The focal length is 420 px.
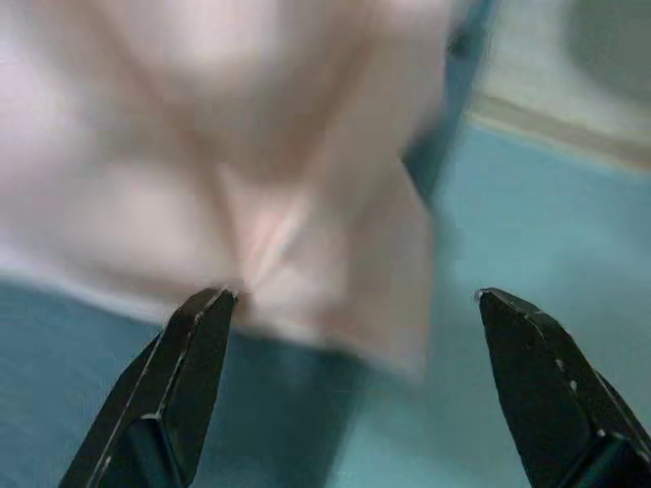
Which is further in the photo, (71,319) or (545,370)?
(71,319)

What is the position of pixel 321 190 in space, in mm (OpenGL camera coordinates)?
(-2, 13, -104)

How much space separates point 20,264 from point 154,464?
0.169 ft

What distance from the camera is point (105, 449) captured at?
0.203 ft

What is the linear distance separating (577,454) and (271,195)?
0.081 meters

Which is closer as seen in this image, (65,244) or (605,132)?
(65,244)

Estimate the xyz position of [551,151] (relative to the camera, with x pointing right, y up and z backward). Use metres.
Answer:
(0.448, 0.184, -0.828)

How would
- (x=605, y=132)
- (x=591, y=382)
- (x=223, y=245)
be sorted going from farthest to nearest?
(x=605, y=132)
(x=223, y=245)
(x=591, y=382)

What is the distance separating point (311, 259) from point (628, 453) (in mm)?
73

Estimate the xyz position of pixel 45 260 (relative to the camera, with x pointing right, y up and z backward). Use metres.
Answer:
(-0.061, -0.004, -0.088)

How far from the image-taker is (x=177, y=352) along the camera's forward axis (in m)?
0.075

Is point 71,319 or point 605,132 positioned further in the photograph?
point 605,132

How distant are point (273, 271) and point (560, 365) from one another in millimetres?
65

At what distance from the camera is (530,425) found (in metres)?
0.083

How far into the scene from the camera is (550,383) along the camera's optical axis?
0.255ft

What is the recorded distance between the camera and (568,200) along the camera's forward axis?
31.80 inches

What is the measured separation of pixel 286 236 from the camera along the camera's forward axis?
10.4cm

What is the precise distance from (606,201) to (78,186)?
3.105 ft

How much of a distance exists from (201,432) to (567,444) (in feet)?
0.221

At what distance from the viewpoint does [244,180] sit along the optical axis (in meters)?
0.101

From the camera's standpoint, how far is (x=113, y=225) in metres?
0.091

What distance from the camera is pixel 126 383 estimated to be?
71 mm

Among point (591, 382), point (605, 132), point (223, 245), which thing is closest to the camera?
point (591, 382)
